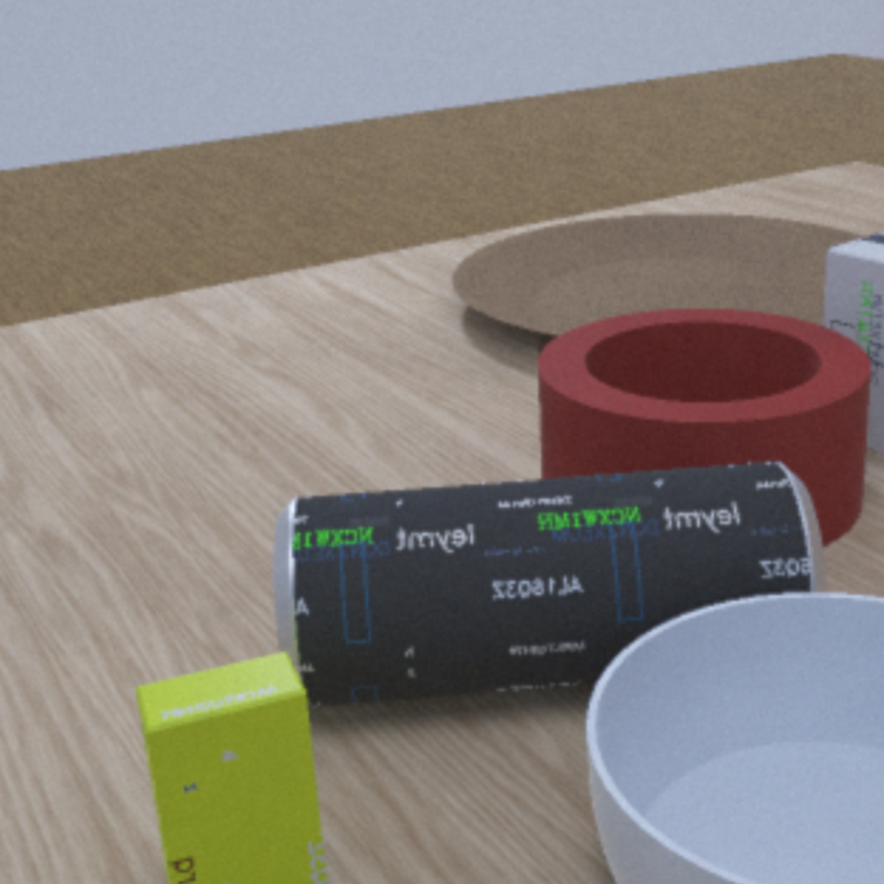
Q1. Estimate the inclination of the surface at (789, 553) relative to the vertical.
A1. 34°.

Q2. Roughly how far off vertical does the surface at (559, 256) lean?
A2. 69°.

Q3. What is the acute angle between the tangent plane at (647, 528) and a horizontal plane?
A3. 36°.

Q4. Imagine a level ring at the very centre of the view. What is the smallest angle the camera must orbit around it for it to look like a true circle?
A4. 67°.

